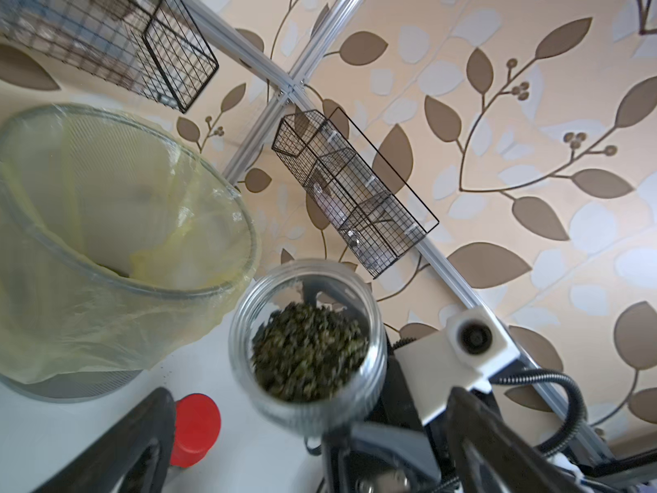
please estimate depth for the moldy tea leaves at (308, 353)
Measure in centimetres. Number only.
15.6

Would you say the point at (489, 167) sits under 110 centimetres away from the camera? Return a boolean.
True

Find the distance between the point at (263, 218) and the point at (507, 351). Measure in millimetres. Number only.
718

